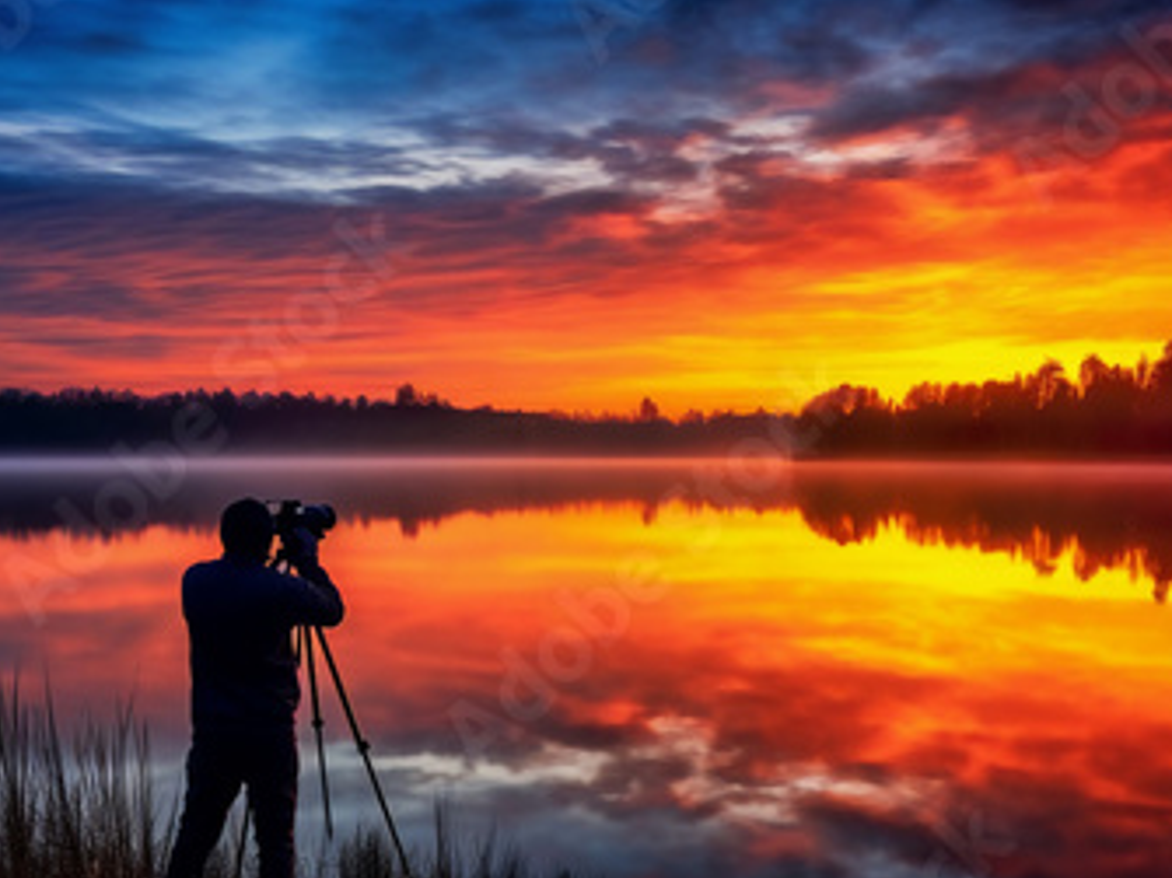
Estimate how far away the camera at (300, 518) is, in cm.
633.8
